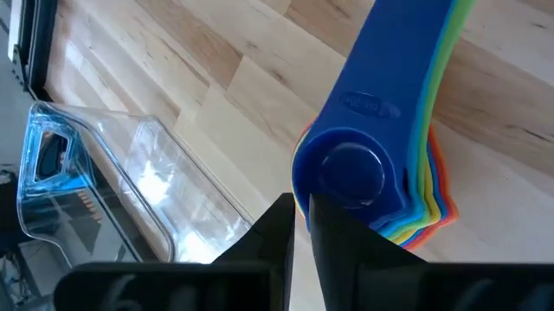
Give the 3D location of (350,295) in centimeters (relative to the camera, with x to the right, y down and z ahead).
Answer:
(1.6, 3.1, 6.4)

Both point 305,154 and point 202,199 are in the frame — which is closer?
point 305,154

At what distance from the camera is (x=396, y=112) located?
4.79 inches

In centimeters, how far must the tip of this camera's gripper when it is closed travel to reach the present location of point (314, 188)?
3.9

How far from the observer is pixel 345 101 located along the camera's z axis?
0.436 feet

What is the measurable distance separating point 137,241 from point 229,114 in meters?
0.23

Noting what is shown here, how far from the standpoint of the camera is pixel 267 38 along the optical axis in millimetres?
235

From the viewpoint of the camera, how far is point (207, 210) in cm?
30.0

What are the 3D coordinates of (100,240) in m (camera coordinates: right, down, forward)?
(-0.240, 0.111, 0.373)

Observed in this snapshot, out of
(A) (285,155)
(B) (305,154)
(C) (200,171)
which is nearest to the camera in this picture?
(B) (305,154)

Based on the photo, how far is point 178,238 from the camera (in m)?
0.33

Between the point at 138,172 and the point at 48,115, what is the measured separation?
12.6cm

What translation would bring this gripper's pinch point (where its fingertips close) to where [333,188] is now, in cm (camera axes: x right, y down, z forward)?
(1.8, -0.3, 3.4)

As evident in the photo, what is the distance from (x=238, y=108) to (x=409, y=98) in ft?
0.56

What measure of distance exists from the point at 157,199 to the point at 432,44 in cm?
33.1

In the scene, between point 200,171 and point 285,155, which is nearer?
point 285,155

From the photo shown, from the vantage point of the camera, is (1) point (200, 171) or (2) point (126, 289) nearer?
(2) point (126, 289)

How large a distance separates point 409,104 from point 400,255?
7.9 cm

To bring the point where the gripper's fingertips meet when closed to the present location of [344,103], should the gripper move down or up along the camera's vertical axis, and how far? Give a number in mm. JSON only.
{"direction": "up", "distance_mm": 45}

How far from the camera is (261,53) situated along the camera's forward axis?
0.788 feet

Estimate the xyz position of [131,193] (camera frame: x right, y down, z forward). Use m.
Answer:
(-0.202, 0.048, 0.381)

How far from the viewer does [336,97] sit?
0.14 m

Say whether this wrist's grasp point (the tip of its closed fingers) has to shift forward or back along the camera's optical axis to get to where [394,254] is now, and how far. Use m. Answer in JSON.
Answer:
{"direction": "back", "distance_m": 0.048}

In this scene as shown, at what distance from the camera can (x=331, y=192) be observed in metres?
0.14

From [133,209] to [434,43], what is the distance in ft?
1.29

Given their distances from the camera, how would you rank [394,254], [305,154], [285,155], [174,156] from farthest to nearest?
[174,156]
[285,155]
[305,154]
[394,254]

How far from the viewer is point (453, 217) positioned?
0.13 meters
